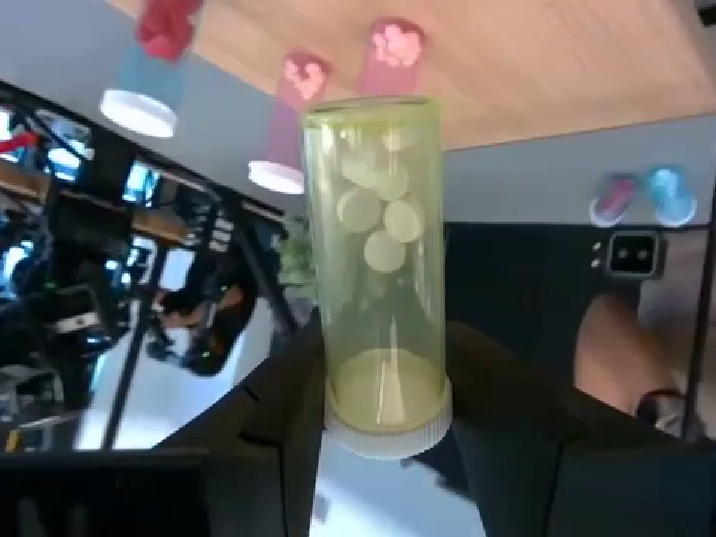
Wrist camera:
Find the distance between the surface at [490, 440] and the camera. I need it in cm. ~8.5 centimeters.
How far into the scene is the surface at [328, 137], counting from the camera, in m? ~0.084 meters.
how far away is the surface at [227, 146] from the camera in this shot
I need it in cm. ~50.7 centimeters.
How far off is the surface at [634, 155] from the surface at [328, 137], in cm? ~33.5 centimeters.
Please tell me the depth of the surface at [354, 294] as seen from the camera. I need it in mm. ~93 millimeters.
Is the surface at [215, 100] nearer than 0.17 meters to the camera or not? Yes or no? No.
